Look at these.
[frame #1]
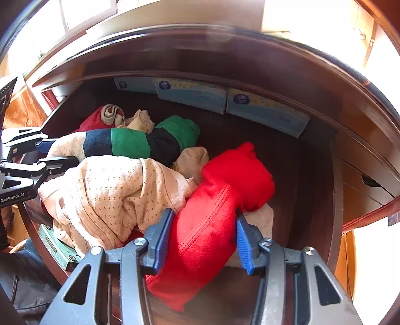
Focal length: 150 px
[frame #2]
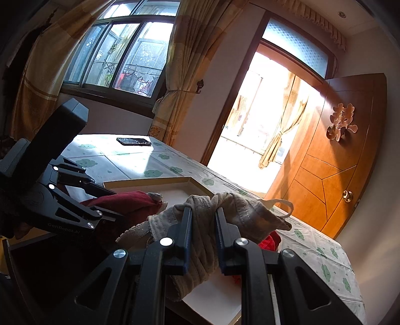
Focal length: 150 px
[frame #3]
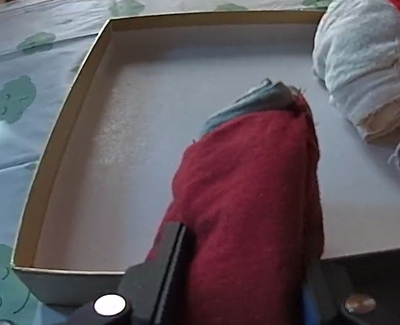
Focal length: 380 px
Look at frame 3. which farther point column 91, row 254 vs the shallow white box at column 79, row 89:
The shallow white box at column 79, row 89
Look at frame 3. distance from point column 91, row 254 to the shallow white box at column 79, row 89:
4.8 inches
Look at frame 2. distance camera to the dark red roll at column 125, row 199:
6.9 inches
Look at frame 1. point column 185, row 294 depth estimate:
3.2 inches
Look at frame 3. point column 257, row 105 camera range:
5.4 inches
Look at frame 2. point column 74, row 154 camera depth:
12.4 inches
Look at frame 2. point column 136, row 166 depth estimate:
16.6 inches
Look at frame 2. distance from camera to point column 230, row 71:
40.2 inches
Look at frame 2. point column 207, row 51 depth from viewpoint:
36.1 inches
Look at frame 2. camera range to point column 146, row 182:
12.9 inches
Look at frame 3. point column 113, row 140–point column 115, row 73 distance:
3.3 inches
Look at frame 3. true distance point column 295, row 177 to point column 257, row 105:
1.4 inches
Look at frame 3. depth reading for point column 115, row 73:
11.5 inches
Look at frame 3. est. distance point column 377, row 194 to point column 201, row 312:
5.5 inches
